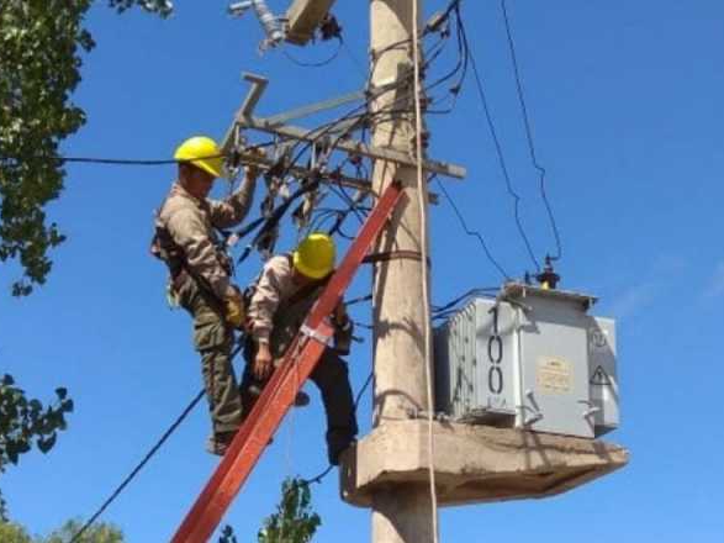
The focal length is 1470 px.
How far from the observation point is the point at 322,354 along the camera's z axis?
6584 mm

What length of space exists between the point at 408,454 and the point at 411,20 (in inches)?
86.0

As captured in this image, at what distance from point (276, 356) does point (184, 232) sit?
70 cm

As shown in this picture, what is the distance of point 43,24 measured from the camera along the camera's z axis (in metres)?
10.4

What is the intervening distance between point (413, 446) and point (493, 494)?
2.60ft

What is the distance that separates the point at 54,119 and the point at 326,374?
4606 millimetres

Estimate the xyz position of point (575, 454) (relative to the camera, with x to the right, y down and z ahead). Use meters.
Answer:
(0.90, 0.77, 6.16)

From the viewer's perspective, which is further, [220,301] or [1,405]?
[1,405]

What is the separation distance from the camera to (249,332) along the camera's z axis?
260 inches

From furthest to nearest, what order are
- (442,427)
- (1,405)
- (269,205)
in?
(1,405)
(269,205)
(442,427)

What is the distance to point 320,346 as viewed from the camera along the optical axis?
20.9 ft

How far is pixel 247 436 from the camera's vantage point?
6064 mm

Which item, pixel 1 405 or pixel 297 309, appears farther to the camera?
pixel 1 405

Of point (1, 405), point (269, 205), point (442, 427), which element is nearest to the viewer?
point (442, 427)

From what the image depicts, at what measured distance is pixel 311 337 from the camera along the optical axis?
6.37m

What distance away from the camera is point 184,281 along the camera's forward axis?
6.70 metres

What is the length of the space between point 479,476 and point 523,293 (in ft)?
2.79

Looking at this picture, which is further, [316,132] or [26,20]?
[26,20]

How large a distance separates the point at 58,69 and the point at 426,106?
454 centimetres

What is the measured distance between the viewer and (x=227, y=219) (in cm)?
715

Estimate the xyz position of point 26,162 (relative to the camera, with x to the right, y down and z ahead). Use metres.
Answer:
(-2.34, -0.76, 10.30)

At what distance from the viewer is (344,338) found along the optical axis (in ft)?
22.4

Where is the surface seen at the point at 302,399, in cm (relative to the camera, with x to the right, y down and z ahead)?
(-26, 56, 650)
